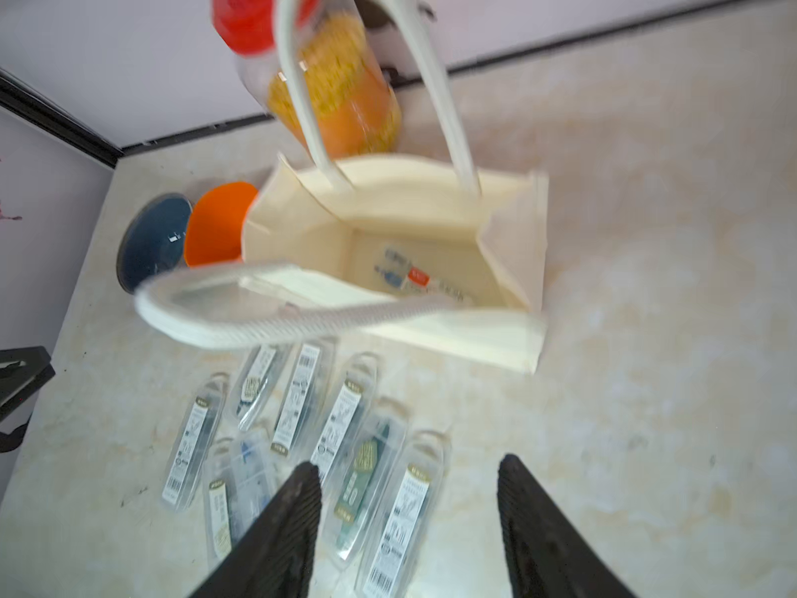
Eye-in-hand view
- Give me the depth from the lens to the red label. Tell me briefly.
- Somewhere near 36.1 centimeters.
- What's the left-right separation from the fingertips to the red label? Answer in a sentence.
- It's 0.4 centimeters to the right.
